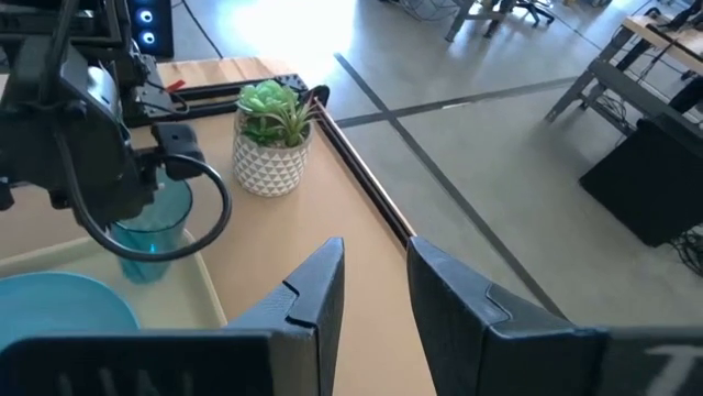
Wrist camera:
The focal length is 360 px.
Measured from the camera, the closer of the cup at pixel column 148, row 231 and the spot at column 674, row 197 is the cup at pixel column 148, row 231.
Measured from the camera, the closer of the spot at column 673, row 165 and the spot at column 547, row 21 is the spot at column 673, row 165.
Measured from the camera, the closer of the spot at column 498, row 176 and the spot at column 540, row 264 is the spot at column 540, row 264.
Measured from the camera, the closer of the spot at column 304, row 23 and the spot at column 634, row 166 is the spot at column 634, row 166.
